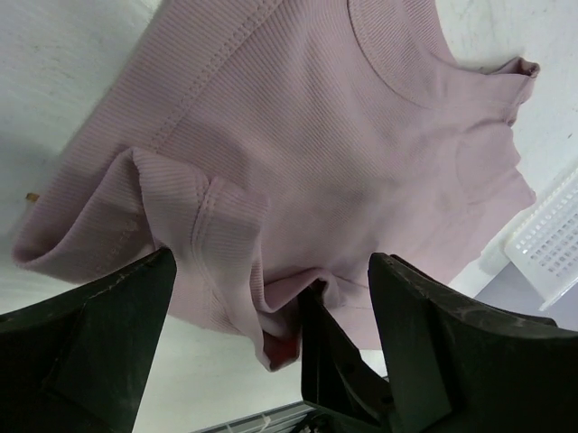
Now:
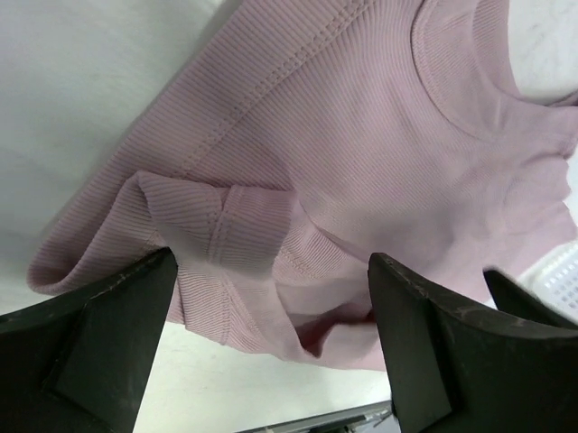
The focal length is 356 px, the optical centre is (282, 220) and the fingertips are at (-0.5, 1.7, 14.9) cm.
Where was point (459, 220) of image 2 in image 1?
[417, 188]
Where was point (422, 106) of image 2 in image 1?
[367, 77]
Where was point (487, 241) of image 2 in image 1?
[448, 210]
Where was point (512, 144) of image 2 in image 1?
[456, 112]
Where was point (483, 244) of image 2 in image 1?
[445, 213]
